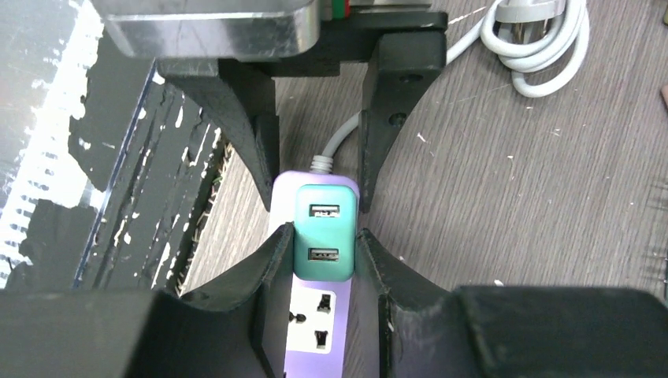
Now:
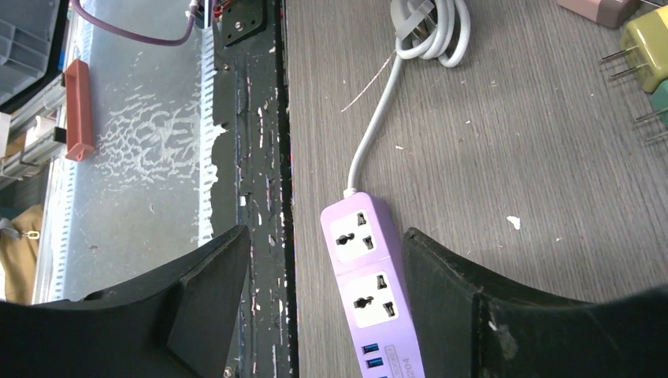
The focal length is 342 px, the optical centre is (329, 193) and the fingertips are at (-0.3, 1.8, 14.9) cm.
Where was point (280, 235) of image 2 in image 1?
[203, 158]
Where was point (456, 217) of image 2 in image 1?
[445, 254]
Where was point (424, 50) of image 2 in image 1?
[513, 55]
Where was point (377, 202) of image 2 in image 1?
[358, 198]
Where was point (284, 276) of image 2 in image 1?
[188, 216]
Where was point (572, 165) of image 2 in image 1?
[578, 261]
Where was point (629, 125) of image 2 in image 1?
[641, 250]
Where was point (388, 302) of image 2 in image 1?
[324, 330]
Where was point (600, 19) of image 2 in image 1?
out of view
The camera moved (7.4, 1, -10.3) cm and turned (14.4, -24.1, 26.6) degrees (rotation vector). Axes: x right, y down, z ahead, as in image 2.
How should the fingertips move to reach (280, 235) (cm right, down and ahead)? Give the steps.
Match in image 1: (203, 158)
Lens distortion: small
Corrected for the turn = (203, 158) rotated by (-14.4, 24.1, -26.6) degrees = (364, 268)
Disparity in x = 364 − 280 = 84 px
Pixels from centre = 364 − 329 = 35 px
Depth = (focal length × move right − pixels from centre × move ahead) ÷ disparity = (342 × 7.4 − 35 × (-10.3)) ÷ 84 = (2530.8 − (-360.5)) ÷ 84 = 2891.3 ÷ 84 = 34.4 cm
Right of the camera = (x − centre x) × depth ÷ focal length = (280 − 329) × 34.4 ÷ 342 = -4.9 cm
Down from the camera = (y − centre y) × depth ÷ focal length = (235 − 193) × 34.4 ÷ 342 = 4.2 cm
From the fingertips = (right, down, depth) − fingertips = (-4.9, 4.2, 34.4) − (-0.3, 1.8, 14.9) = (-4.6, 2.4, 19.5) cm
Would the fingertips close on that exact spot? no
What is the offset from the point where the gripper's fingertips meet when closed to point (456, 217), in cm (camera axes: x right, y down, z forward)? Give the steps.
Match in image 1: (445, 254)
Lens distortion: small
Corrected for the turn = (445, 254) rotated by (-14.4, 24.1, -26.6) degrees = (707, 255)
Disparity in x = 707 − 456 = 251 px
Pixels from centre = 707 − 329 = 378 px
Depth = (focal length × move right − pixels from centre × move ahead) ÷ disparity = (342 × 7.4 − 378 × (-10.3)) ÷ 251 = (2530.8 − (-3893.4)) ÷ 251 = 6424.2 ÷ 251 = 25.6 cm
Right of the camera = (x − centre x) × depth ÷ focal length = (456 − 329) × 25.6 ÷ 342 = 9.5 cm
Down from the camera = (y − centre y) × depth ÷ focal length = (217 − 193) × 25.6 ÷ 342 = 1.8 cm
From the fingertips = (right, down, depth) − fingertips = (9.5, 1.8, 25.6) − (-0.3, 1.8, 14.9) = (9.8, 0.0, 10.7) cm
Would the fingertips close on that exact spot? no
